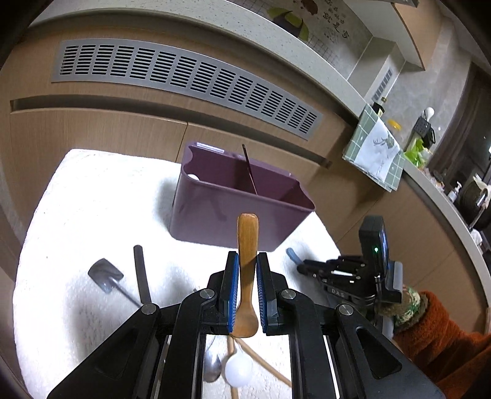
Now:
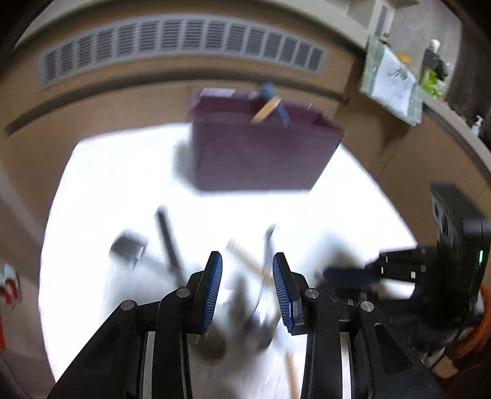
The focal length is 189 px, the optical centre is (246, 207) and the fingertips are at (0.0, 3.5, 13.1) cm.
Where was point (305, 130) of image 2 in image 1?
[280, 202]
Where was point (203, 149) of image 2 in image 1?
[185, 199]
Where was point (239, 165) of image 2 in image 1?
[215, 221]
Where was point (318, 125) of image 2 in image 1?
[294, 194]
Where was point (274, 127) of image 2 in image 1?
[253, 196]
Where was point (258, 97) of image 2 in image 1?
[246, 160]
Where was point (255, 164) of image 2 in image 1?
[229, 222]
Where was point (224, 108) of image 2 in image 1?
[213, 163]
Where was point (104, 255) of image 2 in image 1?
[80, 277]
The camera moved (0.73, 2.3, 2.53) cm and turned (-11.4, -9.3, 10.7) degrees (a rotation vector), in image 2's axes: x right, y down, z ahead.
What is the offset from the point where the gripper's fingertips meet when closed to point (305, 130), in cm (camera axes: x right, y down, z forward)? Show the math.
Match in image 1: (280, 202)
Lens distortion: too large to triangulate
Depth ≈ 18.0 cm
Right of the camera ≈ 6.3 cm
Down from the camera ≈ -8.1 cm
From the fingertips = (right, down, depth) - fingertips = (6.3, -8.1, 18.0) - (0.0, 3.5, 13.1) = (6.3, -11.6, 4.9) cm
Between the fingers? no
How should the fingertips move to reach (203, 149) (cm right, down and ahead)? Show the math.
Match in image 1: (185, 199)
Lens distortion: too large to triangulate
Depth ≈ 17.6 cm
Right of the camera ≈ -4.2 cm
Down from the camera ≈ -5.7 cm
From the fingertips = (right, down, depth) - fingertips = (-4.2, -5.7, 17.6) - (0.0, 3.5, 13.1) = (-4.2, -9.2, 4.5) cm
Between the fingers? no
